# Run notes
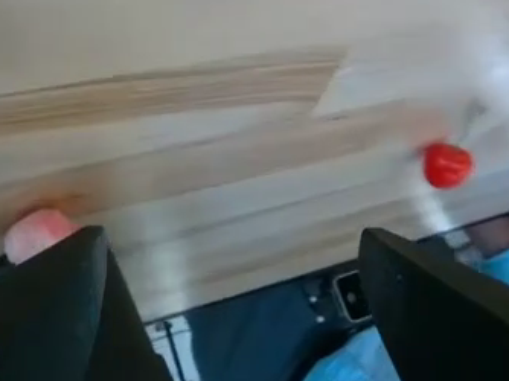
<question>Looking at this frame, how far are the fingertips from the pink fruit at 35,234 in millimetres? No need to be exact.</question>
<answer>Roughly 121mm</answer>
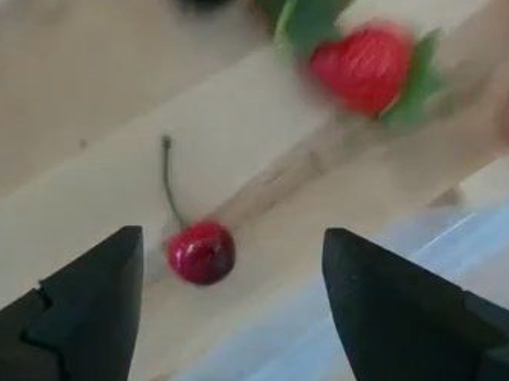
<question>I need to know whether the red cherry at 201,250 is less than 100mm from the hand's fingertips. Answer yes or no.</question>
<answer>Yes</answer>
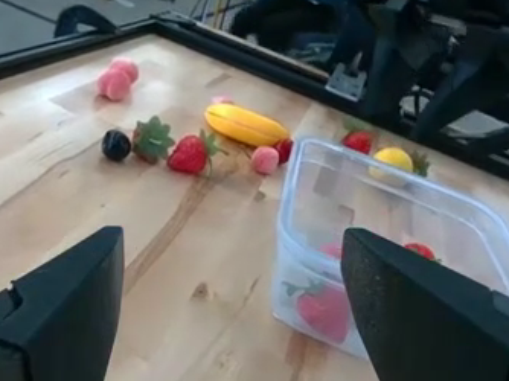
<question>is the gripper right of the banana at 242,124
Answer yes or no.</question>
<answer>No</answer>
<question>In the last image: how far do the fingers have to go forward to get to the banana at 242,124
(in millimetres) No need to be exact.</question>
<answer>Roughly 426mm</answer>
